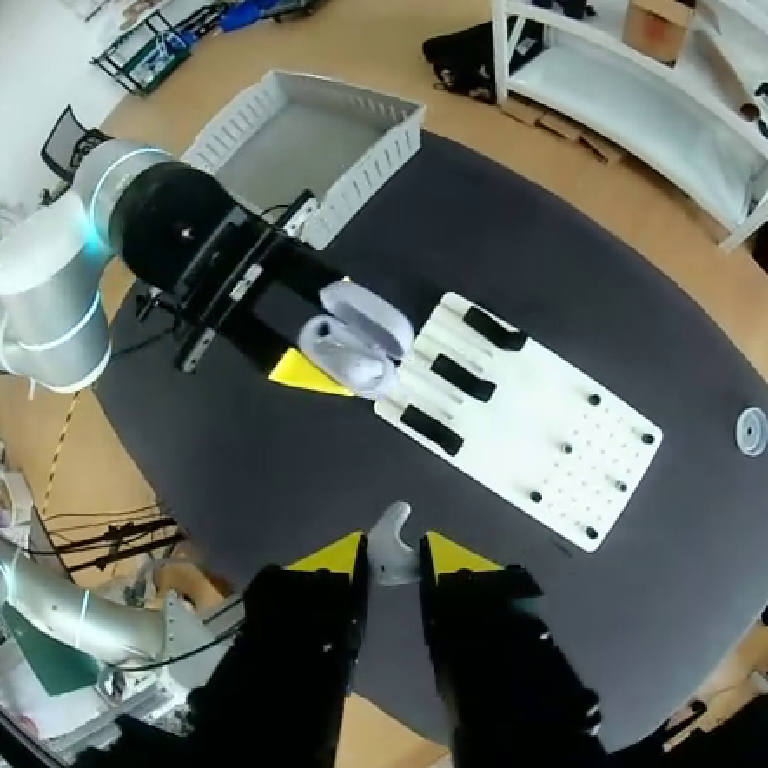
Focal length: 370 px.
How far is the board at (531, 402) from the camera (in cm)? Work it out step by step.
Physical span: about 15.7 cm
Endpoints: (480, 482), (561, 358)
Span in pixels = sqrt((561 - 480)^2 + (482 - 358)^2) = 148 px
Depth = focal length * physical span / span in pixels = 370 * 15.7 / 148 = 39.2 cm
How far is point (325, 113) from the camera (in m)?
0.45
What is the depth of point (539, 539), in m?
0.36
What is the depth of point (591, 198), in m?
1.10
